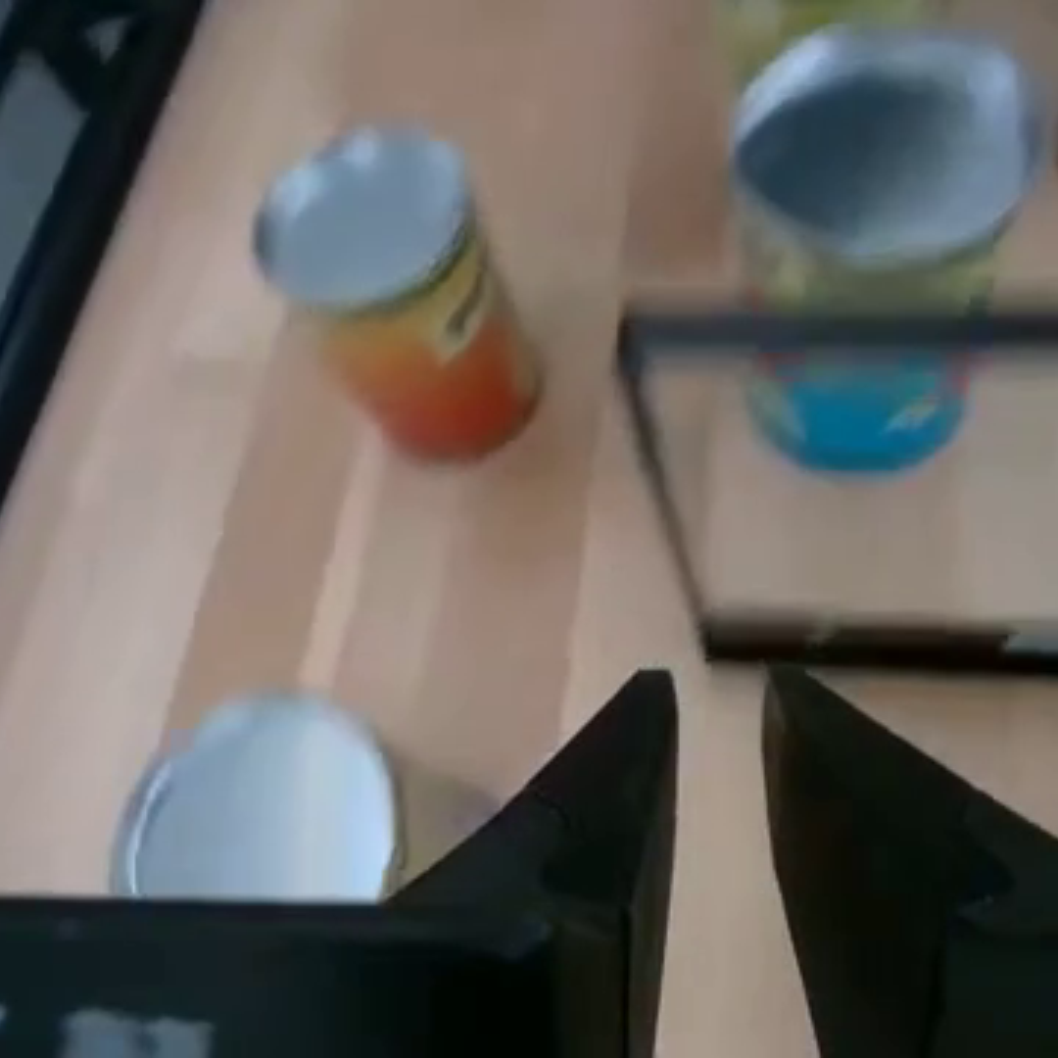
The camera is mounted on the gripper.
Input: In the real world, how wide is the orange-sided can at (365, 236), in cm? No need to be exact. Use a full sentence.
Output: Edge to edge, the orange-sided can at (365, 236) spans 6 cm.
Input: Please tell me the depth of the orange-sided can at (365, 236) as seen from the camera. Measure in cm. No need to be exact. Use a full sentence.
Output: The camera sees the orange-sided can at (365, 236) at a depth of 28 cm.
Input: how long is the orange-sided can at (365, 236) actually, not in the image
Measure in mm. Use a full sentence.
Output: Tip to tip, the orange-sided can at (365, 236) measures about 112 mm.
